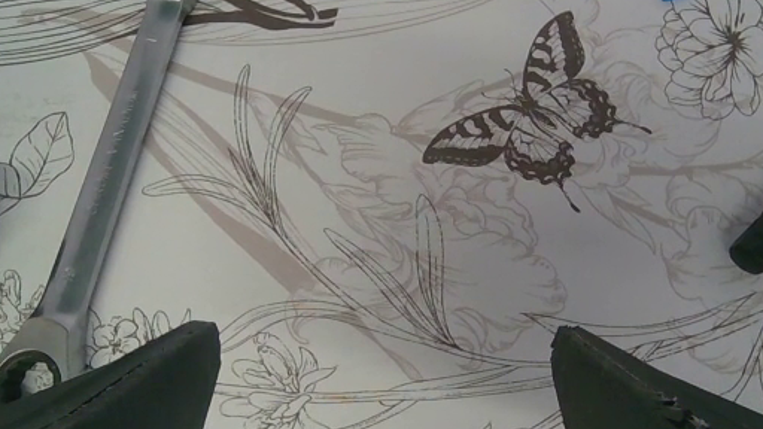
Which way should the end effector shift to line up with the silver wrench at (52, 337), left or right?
left
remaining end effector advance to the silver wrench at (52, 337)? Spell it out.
four centimetres
